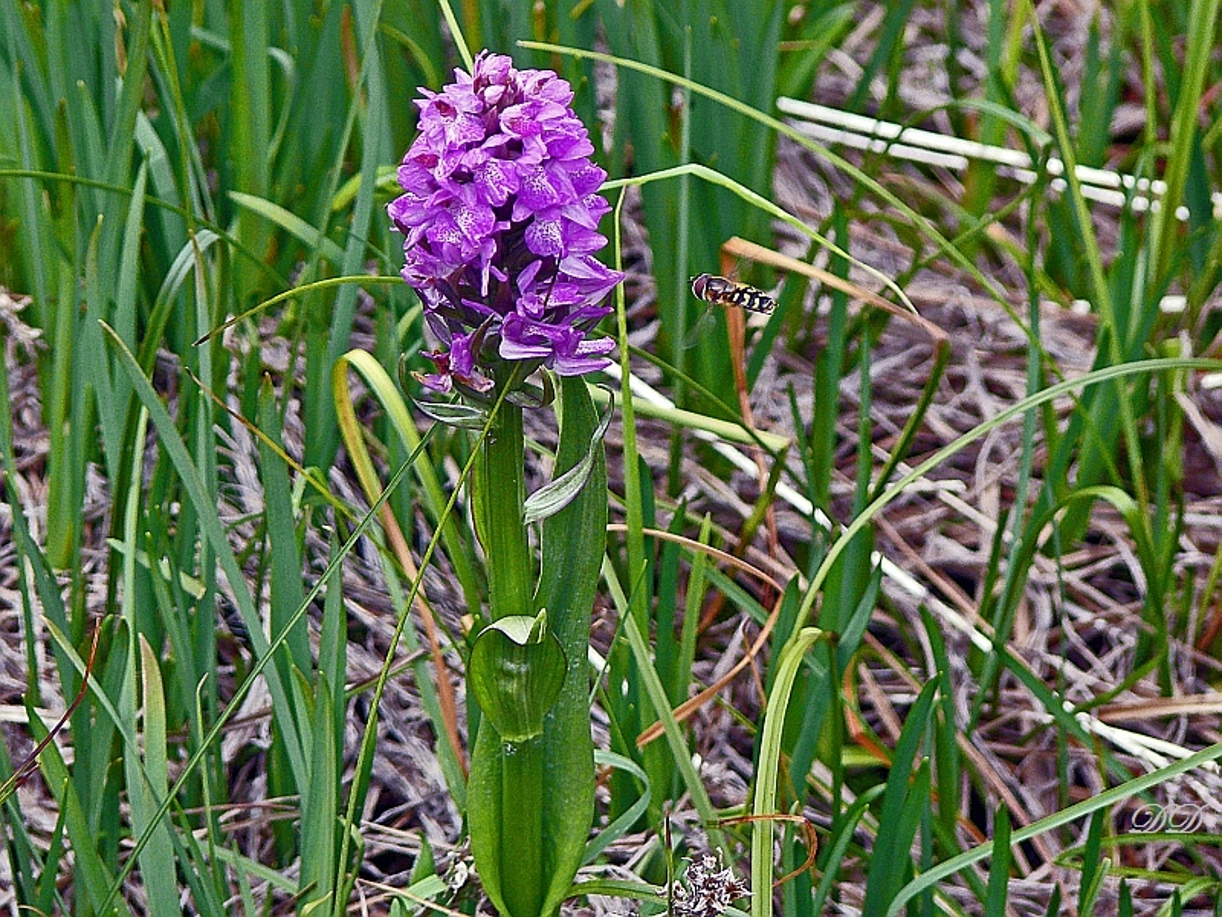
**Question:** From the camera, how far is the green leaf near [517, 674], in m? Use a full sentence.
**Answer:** In camera coordinates, the green leaf near [517, 674] has a depth of 0.278 m.

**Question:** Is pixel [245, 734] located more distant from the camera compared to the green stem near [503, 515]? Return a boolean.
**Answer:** True

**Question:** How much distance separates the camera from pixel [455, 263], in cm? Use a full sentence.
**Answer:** Along the camera's viewing axis, pixel [455, 263] is 26.8 cm out.

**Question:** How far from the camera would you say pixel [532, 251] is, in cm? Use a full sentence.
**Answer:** In this image, the depth of pixel [532, 251] is roughly 26.8 cm.

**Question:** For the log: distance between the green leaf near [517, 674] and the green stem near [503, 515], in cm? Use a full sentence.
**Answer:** distance from the green leaf near [517, 674] to the green stem near [503, 515] is roughly 2.3 cm

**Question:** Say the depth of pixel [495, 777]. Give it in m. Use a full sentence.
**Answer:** Along the camera's viewing axis, pixel [495, 777] is 0.291 m out.

